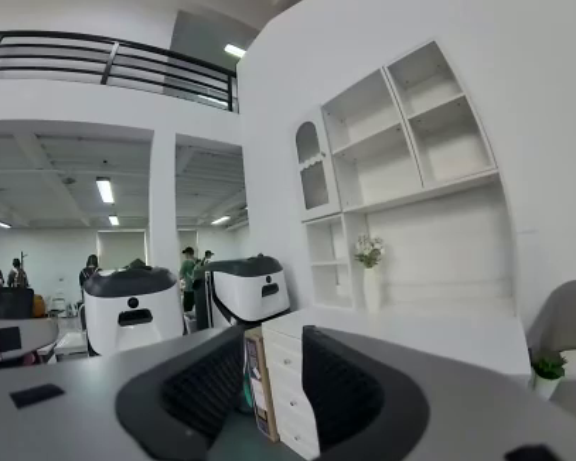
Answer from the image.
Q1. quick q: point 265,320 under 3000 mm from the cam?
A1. Yep

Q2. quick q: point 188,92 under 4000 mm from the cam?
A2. Yep

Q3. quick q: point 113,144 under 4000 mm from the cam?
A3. Yep

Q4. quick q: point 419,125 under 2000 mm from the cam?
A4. Yep

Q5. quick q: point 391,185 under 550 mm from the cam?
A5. Nope

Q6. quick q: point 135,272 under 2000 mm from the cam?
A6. Yep

